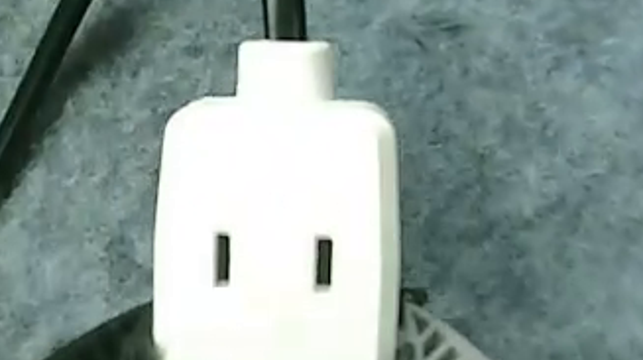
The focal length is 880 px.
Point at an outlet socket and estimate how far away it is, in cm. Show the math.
Pixel: (276, 223)
Opposite edges: (155, 265), (398, 273)
Size in the image = √((398 − 155)² + (273 − 265)²) = 243 px
Physical size ≈ 3.0 cm
Depth = focal length × physical size / size in the image = 880 × 3.0 / 243 = 10.9 cm
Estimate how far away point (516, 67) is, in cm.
13.3
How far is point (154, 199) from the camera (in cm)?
14.8
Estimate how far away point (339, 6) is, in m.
0.137
